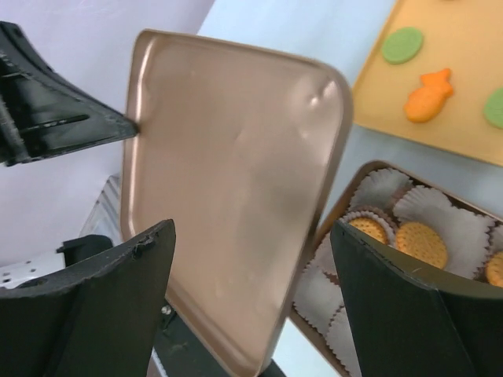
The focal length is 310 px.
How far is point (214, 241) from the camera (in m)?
0.198
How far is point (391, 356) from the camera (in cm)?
8.4
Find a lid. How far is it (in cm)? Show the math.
Position in the image: (236, 173)
Opposite edges: (193, 332), (250, 47)
Span in pixels = √((250 - 193)² + (332 - 47)²) = 291 px
Real span ≈ 18.4 cm
Distance = focal length × real span / span in pixels = 310 × 18.4 / 291 = 19.6 cm
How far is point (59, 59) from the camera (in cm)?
56.5
